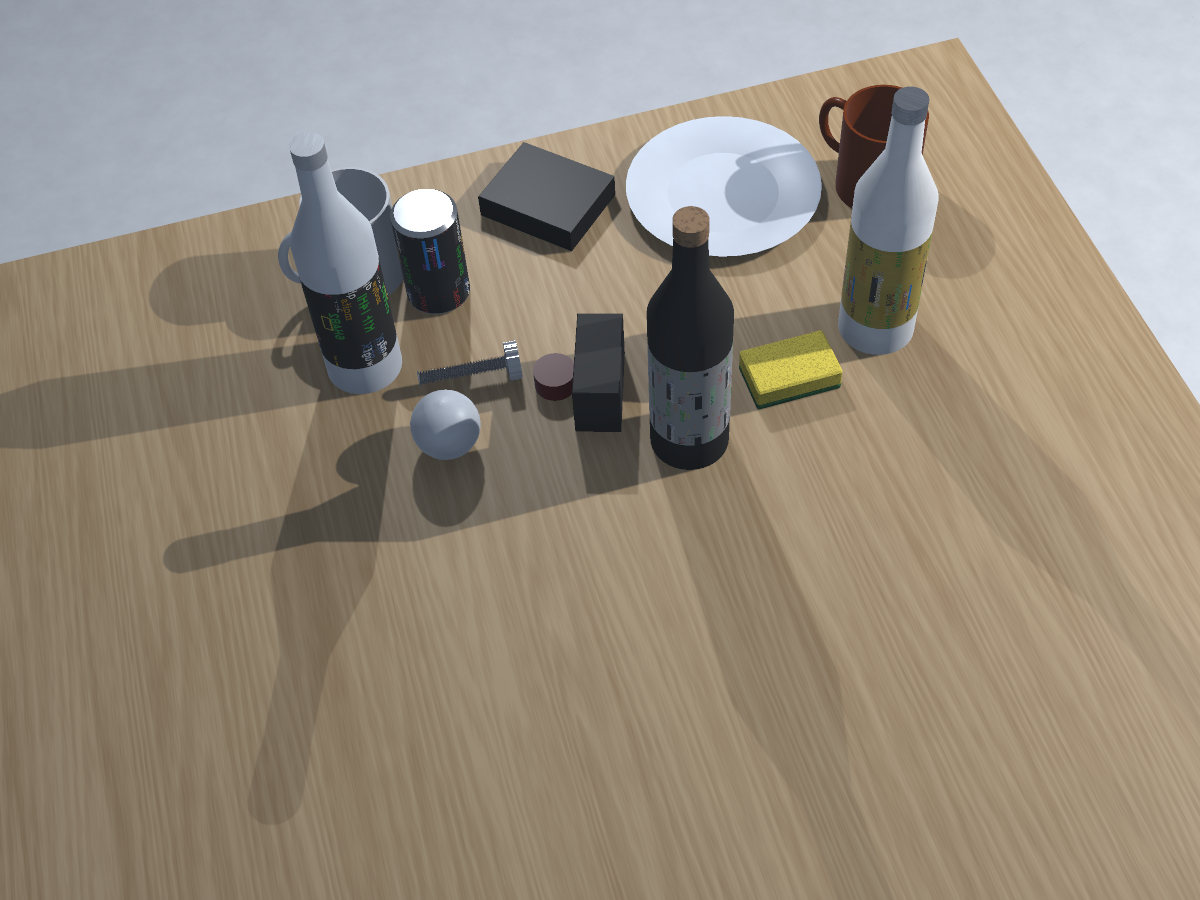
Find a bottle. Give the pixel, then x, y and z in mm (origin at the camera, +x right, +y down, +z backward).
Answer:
(890, 236), at (264, -194, -1419)

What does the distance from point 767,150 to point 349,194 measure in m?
0.459

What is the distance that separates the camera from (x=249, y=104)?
9.129 ft

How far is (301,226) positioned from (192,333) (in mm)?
279

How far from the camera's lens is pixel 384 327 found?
4.932 feet

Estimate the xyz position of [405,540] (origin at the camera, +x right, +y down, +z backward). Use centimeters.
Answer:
(-18.1, 8.4, -145.4)

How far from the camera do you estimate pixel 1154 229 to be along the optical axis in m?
2.518

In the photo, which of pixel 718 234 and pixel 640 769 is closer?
pixel 640 769

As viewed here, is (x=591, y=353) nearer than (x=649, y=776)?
No

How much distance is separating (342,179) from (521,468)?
363 millimetres

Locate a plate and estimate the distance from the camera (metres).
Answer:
(726, 181), 1.700 metres

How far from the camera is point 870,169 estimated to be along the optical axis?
4.625 feet

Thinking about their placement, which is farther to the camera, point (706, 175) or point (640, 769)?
point (706, 175)

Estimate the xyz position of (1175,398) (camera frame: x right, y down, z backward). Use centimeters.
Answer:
(55.6, -5.0, -151.0)

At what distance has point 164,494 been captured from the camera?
149.6 cm

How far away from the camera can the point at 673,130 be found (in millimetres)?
1733

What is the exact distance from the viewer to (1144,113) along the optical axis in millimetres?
2672

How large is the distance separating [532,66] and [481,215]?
3.938ft

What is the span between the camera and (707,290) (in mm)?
1313
